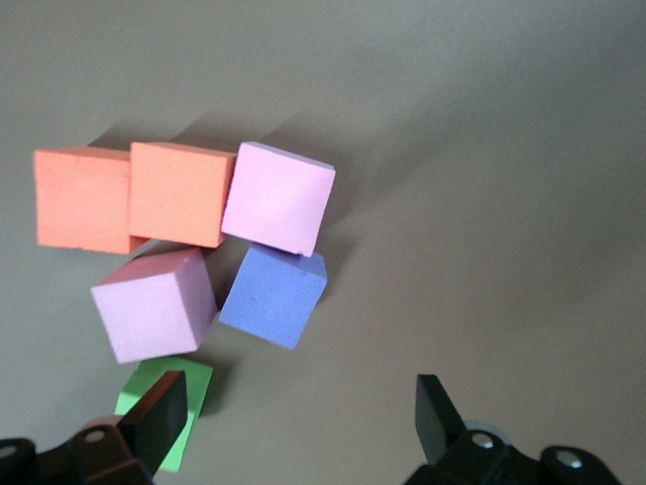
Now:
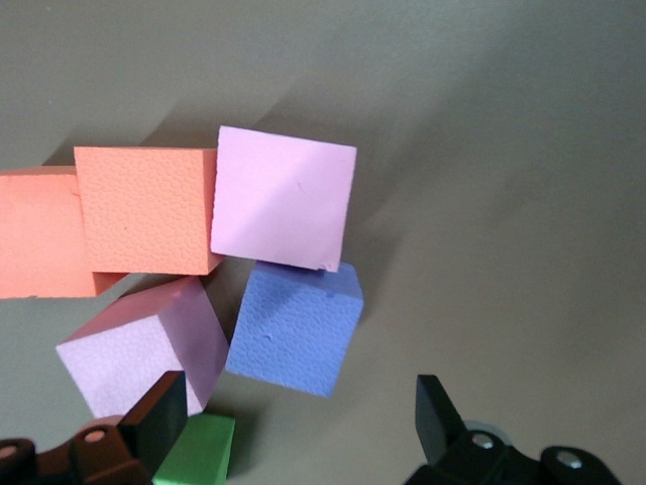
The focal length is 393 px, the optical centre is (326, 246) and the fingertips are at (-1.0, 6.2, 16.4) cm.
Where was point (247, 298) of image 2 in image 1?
[243, 268]
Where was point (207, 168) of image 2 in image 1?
[227, 170]
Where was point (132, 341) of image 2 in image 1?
[151, 290]
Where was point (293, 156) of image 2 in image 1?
[290, 168]
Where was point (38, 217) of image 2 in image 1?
[95, 189]
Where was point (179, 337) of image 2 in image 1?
[186, 292]
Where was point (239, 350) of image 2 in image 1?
[231, 306]
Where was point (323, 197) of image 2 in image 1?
[307, 202]
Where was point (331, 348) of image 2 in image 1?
[300, 312]
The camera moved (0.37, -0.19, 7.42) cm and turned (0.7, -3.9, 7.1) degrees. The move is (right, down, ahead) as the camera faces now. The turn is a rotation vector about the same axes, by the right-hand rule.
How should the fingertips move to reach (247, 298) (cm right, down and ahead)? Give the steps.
Same point in image 1: (243, 268)
Lens distortion: small
Corrected for the turn = (243, 268) rotated by (-0.7, 3.9, -7.1) degrees = (274, 281)
Parallax in x = 274 - 247 = 27 px
Pixels from centre = 274 - 326 = -52 px
Depth = (focal length * move right - pixels from centre * move ahead) / parallax = (393 * 0.37 - (-52) * 7.42) / 27 = (145.41 - (-385.84)) / 27 = 531.25 / 27 = 19.7 cm
Right of the camera = (x - centre x) * depth / focal length = (247 - 326) * 19.7 / 393 = -4.0 cm
Down from the camera = (y - centre y) * depth / focal length = (298 - 246) * 19.7 / 393 = 2.6 cm
From the fingertips = (right, down, depth) - fingertips = (-4.0, 2.6, 19.7) - (-1.0, 6.2, 16.4) = (-3.0, -3.6, 3.3) cm
Between the fingers? no
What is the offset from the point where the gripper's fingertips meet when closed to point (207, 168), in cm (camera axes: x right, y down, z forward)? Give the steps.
Same point in image 1: (227, 170)
Lens distortion: small
Corrected for the turn = (227, 170) rotated by (-0.7, 3.9, -7.1) degrees = (247, 187)
Parallax in x = 247 - 207 = 40 px
Pixels from centre = 247 - 326 = -79 px
Depth = (focal length * move right - pixels from centre * move ahead) / parallax = (393 * 0.37 - (-79) * 7.42) / 40 = (145.41 - (-586.18)) / 40 = 731.59 / 40 = 18.3 cm
Right of the camera = (x - centre x) * depth / focal length = (207 - 326) * 18.3 / 393 = -5.5 cm
Down from the camera = (y - centre y) * depth / focal length = (168 - 246) * 18.3 / 393 = -3.6 cm
From the fingertips = (right, down, depth) - fingertips = (-5.5, -3.6, 18.3) - (-1.0, 6.2, 16.4) = (-4.5, -9.8, 1.9) cm
Between the fingers? no
